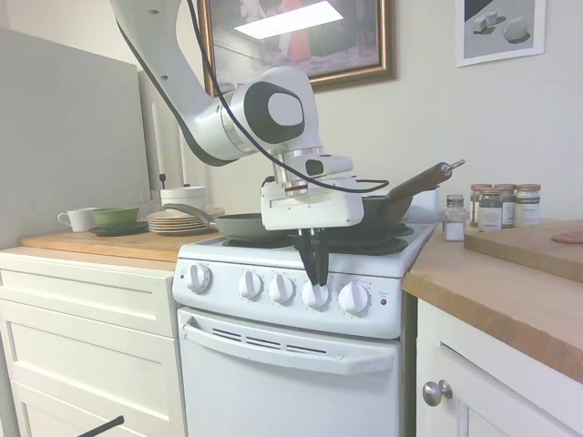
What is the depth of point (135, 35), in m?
0.45
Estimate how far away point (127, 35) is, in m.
0.47
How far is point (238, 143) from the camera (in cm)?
50.5
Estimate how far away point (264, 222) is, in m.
0.66
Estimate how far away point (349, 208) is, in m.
0.52
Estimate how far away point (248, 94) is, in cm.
47.3
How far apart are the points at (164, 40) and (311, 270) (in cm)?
40.1
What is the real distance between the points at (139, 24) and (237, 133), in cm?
16.9
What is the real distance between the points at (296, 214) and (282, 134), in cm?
15.0
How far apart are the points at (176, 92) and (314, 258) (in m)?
0.33
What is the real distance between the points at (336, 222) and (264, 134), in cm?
16.8
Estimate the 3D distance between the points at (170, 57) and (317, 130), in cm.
23.6
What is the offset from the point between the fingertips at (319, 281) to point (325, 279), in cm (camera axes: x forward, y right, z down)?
-0.3, 1.0, -0.4
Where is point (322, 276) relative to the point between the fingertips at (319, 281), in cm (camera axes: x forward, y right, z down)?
-1.1, 0.4, -1.1
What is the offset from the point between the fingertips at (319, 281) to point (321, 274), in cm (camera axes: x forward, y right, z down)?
-1.4, 0.2, -1.4
